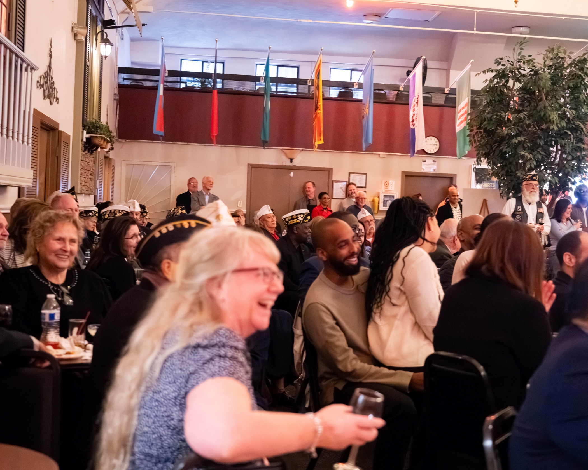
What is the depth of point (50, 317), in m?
2.967
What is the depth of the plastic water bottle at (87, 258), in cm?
569.9
